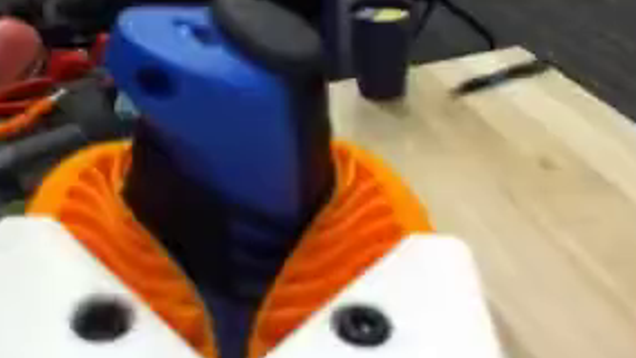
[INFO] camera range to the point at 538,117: 88 centimeters
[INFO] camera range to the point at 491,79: 95 centimeters
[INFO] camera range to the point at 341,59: 250 centimeters
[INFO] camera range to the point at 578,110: 90 centimeters
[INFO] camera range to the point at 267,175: 14 centimeters
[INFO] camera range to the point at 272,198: 14 centimeters
